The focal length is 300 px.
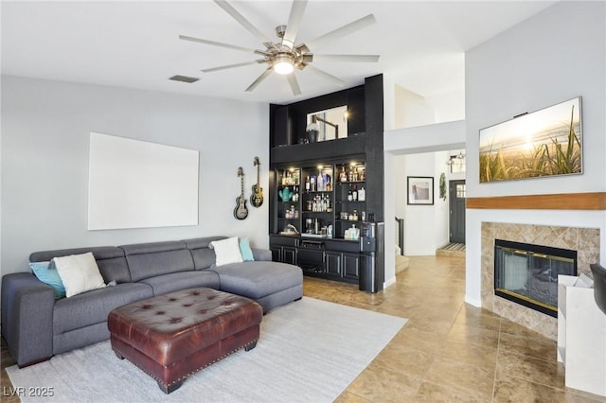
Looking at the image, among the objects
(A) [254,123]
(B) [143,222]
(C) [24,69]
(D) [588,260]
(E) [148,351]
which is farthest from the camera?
(A) [254,123]

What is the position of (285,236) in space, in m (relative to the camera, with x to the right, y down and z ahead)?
(-0.34, 0.70, 5.81)

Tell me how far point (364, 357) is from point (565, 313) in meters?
1.69

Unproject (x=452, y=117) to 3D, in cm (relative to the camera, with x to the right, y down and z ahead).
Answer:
(391, -220, 779)

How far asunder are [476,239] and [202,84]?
4512 millimetres

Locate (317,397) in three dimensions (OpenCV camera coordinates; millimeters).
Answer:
(105, 1406, 2125)

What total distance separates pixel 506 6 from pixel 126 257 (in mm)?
5178

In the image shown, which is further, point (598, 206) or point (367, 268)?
point (367, 268)

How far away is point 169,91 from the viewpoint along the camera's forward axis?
15.0 feet

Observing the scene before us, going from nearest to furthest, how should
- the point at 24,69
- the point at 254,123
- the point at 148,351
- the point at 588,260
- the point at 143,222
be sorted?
the point at 148,351 < the point at 588,260 < the point at 24,69 < the point at 143,222 < the point at 254,123

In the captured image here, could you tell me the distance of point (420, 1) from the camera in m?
2.82

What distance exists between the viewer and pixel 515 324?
339cm

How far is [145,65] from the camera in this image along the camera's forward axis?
3.61m

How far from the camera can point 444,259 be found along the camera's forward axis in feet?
23.8

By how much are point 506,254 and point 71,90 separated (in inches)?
227

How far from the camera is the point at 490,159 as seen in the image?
371 cm

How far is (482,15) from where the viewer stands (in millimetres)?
3180

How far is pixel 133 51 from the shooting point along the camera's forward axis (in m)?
3.25

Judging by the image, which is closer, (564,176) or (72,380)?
(72,380)

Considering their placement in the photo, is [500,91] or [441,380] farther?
[500,91]

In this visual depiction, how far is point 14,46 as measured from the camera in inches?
113

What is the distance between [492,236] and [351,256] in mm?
2077

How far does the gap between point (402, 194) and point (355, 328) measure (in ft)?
16.8
